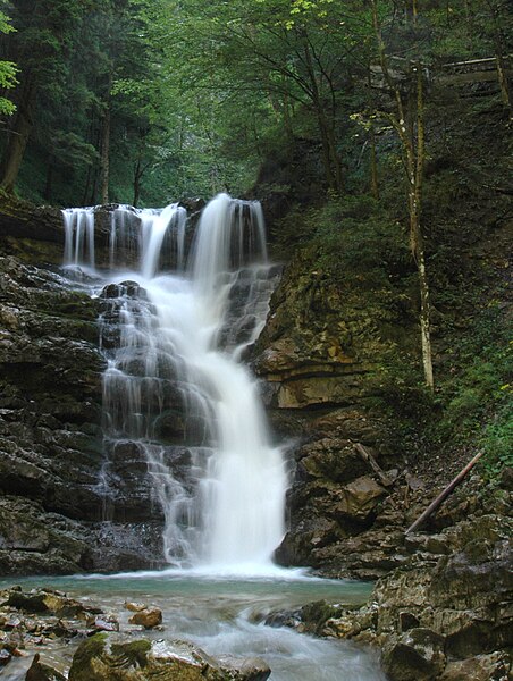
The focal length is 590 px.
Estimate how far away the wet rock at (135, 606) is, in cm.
651.2
